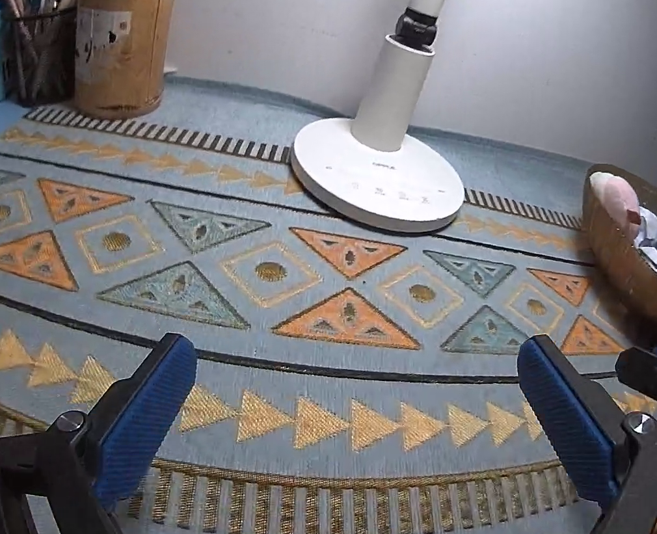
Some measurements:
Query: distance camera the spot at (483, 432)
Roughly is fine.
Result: 0.19 m.
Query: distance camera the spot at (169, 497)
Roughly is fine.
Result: 0.14 m.
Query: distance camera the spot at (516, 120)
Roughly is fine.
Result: 0.40 m.
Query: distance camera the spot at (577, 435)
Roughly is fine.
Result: 0.07 m.
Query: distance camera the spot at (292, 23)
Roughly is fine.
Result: 0.34 m.
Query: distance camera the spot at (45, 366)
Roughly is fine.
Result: 0.16 m.
